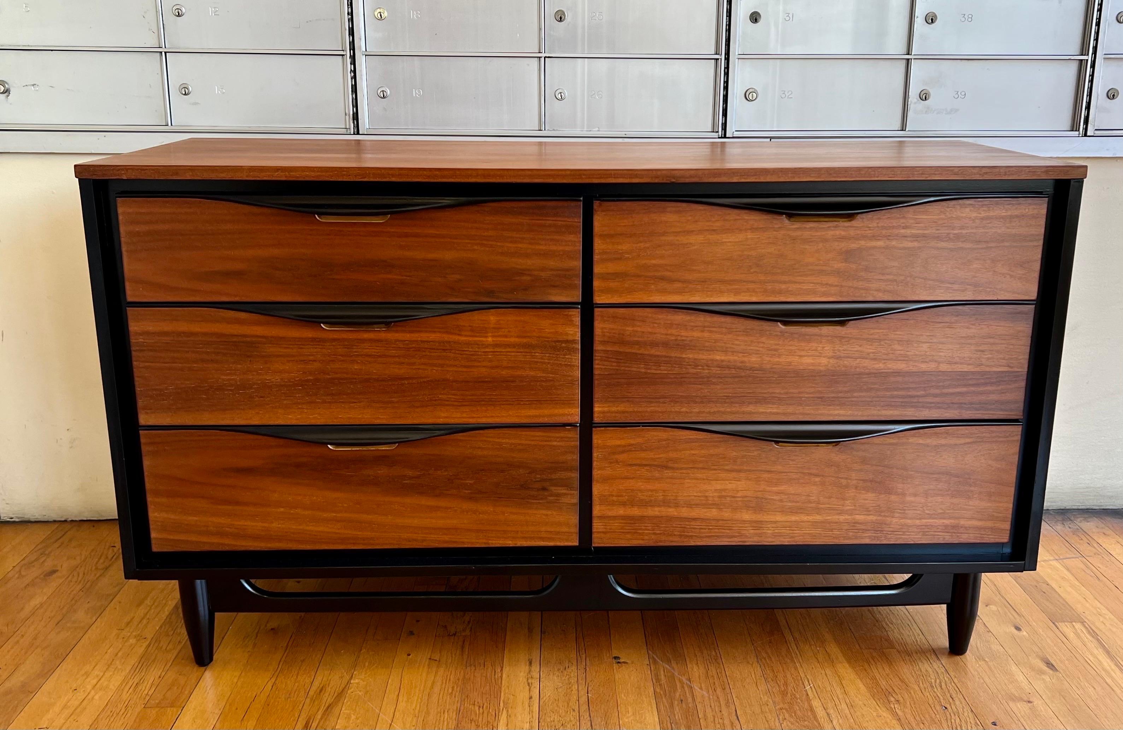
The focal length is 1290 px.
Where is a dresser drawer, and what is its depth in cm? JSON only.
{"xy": [349, 251], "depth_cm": 183.2}
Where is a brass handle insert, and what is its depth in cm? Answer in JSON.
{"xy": [353, 219], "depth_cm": 182.2}
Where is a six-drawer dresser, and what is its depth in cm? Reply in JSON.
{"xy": [576, 368], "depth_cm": 187.8}
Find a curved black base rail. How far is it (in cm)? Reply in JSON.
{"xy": [584, 601], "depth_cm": 201.8}
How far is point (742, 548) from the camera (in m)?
1.973
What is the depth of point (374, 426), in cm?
189.9
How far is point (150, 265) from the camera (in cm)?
183.1
